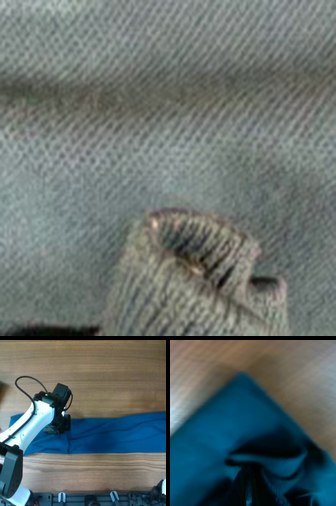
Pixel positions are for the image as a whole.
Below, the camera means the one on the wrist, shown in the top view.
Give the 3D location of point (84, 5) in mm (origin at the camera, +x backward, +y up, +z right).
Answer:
(-114, 25, -13)

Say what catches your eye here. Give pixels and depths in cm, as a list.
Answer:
- pinched ribbed hem (185, 334): 8.7 cm

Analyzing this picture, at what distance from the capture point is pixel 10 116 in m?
0.115

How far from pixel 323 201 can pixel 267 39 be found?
0.100 ft

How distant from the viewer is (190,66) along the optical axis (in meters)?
0.118

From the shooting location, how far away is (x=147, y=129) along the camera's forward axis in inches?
4.63

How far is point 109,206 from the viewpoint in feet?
0.408

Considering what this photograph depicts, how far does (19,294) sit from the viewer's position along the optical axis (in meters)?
0.132

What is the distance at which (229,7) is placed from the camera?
116 millimetres

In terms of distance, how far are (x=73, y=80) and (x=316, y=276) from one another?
0.193 feet

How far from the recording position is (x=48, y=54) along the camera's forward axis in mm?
116

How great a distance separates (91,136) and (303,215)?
41 mm

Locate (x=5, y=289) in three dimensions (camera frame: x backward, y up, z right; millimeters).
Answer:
(-131, -22, -29)

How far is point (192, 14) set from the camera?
11.5 cm
